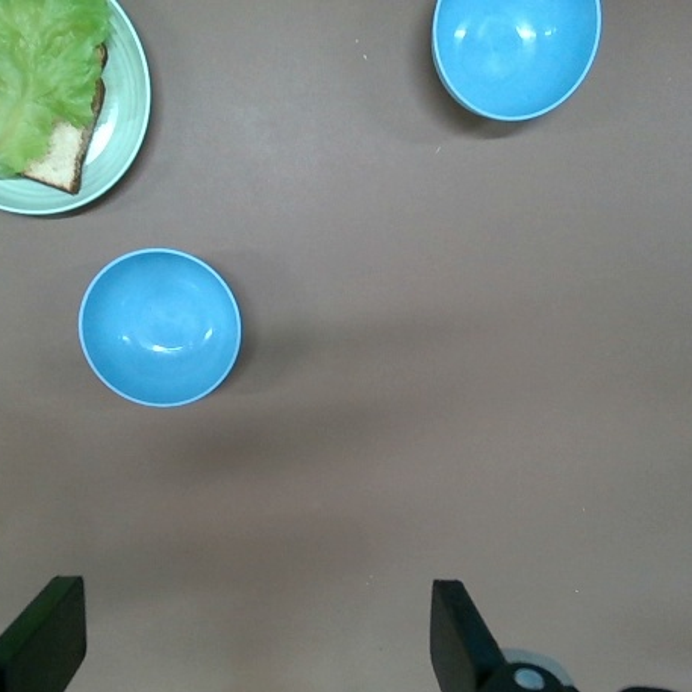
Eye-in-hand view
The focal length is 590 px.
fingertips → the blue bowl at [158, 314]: 38.7 cm
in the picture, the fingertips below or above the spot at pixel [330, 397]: below
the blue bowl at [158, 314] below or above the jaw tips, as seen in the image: above
